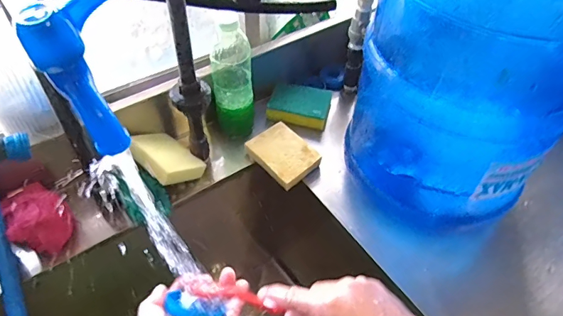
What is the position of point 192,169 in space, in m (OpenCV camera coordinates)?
(-0.130, 0.016, 0.616)

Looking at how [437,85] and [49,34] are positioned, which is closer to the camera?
[49,34]

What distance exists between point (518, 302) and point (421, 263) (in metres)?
0.129

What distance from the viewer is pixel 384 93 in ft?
1.571

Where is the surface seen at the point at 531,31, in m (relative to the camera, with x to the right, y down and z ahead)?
(0.199, -0.101, 0.335)

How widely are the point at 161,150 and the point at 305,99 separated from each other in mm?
259

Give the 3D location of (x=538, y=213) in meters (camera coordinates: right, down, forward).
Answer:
(0.378, 0.081, 0.621)

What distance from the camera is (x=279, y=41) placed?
28.43 inches

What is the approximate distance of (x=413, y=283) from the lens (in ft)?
1.792

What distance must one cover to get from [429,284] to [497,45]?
32.7 cm

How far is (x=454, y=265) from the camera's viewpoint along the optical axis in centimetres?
56.9

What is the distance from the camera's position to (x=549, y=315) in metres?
0.529

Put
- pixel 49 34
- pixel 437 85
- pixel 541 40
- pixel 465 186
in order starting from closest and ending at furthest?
1. pixel 49 34
2. pixel 541 40
3. pixel 437 85
4. pixel 465 186

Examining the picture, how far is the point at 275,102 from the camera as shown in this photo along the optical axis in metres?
0.724

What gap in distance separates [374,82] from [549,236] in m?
0.358

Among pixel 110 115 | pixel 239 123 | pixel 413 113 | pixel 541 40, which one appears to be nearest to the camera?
pixel 110 115

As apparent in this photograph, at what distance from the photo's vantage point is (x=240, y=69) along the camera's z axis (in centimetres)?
61.7

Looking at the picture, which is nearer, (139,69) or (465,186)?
(465,186)

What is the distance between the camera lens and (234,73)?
611 millimetres

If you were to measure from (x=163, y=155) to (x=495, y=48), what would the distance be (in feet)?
1.454

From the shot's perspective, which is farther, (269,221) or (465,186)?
(269,221)

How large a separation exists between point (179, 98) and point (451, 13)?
0.344 metres

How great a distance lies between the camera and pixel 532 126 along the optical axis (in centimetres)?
41.9
